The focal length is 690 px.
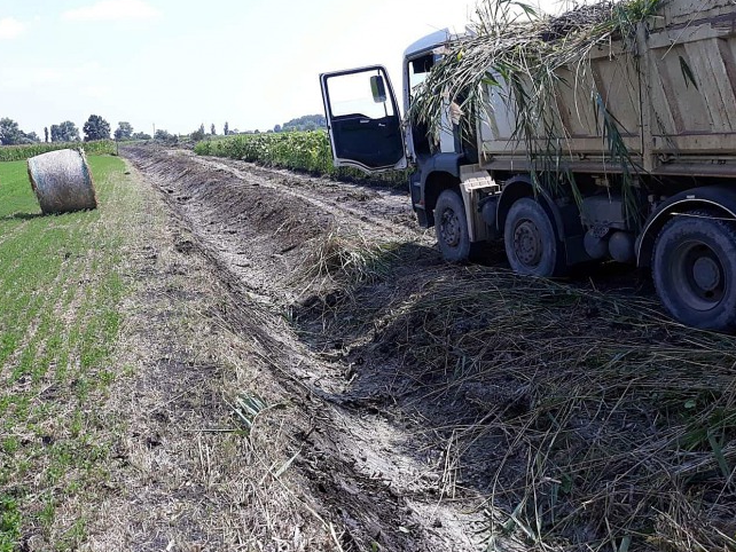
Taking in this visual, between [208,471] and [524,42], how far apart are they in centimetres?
483

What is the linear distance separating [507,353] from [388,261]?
4003 mm

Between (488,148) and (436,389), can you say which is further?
(488,148)

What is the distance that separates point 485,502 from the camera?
4319 millimetres

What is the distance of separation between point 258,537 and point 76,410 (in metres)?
2.39

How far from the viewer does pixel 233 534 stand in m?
3.89

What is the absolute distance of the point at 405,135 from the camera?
32.2 feet

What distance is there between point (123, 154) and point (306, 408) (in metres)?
79.8

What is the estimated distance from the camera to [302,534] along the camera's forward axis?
3.94 metres

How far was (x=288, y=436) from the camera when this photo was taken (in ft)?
17.0

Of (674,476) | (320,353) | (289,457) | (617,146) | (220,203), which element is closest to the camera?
(674,476)

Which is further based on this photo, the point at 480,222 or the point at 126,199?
the point at 126,199

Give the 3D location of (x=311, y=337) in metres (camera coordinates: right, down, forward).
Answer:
(-0.67, 0.72, 8.17)

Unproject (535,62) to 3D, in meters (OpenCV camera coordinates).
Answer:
(1.56, -1.98, 6.44)

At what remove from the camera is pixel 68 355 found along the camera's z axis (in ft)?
22.4

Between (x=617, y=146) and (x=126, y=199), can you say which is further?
(x=126, y=199)

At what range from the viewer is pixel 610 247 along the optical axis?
22.6 ft

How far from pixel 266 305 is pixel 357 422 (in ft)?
13.7

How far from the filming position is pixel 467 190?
8.69 metres

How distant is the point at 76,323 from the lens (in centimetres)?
792

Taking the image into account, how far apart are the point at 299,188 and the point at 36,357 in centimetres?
1609

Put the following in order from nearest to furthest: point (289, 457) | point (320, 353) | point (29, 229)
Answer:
point (289, 457)
point (320, 353)
point (29, 229)

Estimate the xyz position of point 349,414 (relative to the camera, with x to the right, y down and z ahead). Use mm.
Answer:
(-160, 1162, 5858)
